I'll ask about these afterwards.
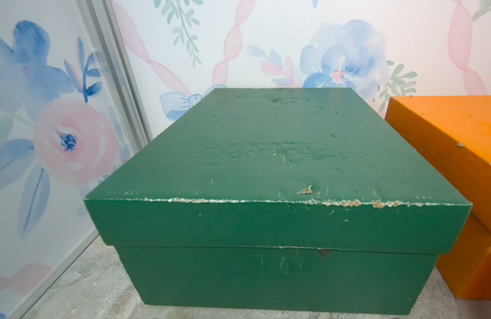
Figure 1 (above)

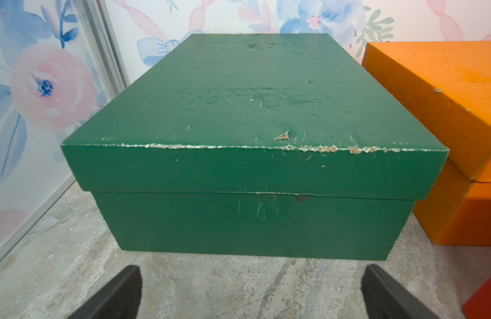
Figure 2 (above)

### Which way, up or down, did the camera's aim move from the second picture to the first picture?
Up.

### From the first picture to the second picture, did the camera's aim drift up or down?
Down.

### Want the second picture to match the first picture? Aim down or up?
Up.

